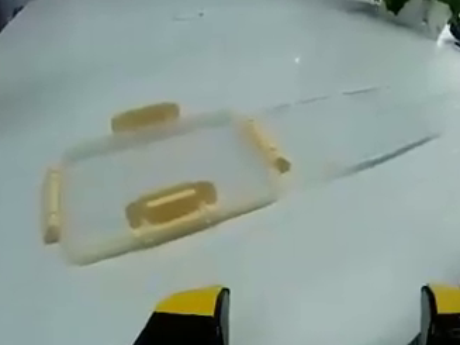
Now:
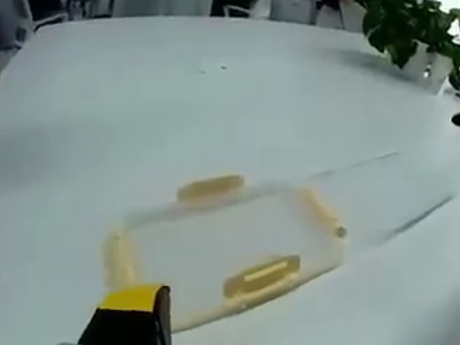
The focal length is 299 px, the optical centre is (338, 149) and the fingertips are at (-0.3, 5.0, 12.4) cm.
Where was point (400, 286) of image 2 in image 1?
[346, 230]
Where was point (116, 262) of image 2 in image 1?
[47, 196]
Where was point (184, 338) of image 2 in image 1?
[90, 270]
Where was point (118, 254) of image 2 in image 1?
[50, 188]
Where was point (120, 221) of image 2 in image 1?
[59, 157]
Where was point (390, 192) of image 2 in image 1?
[356, 127]
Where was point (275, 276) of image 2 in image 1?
[185, 205]
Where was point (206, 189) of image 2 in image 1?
[140, 119]
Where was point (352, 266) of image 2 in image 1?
[293, 203]
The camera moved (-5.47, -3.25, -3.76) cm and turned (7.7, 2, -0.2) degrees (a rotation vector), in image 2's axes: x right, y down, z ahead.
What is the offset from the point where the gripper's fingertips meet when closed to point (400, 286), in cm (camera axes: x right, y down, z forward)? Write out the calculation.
Match in image 1: (346, 230)
Lens distortion: too large to triangulate
Depth by eye ≈ 23.5 cm
Right of the camera ≈ 5.3 cm
Down from the camera ≈ 11.8 cm
From the fingertips = (right, down, depth) - fingertips = (5.3, 11.8, 23.5) - (-0.3, 5.0, 12.4) = (5.6, 6.8, 11.1) cm
Between the fingers? no
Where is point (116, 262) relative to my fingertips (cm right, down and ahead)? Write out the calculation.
Match in image 1: (47, 196)
Lens distortion: too large to triangulate
Depth by eye ≈ 16.6 cm
Right of the camera ≈ -16.7 cm
Down from the camera ≈ 8.5 cm
From the fingertips = (right, down, depth) - fingertips = (-16.7, 8.5, 16.6) - (-0.3, 5.0, 12.4) = (-16.4, 3.5, 4.2) cm
Between the fingers? no
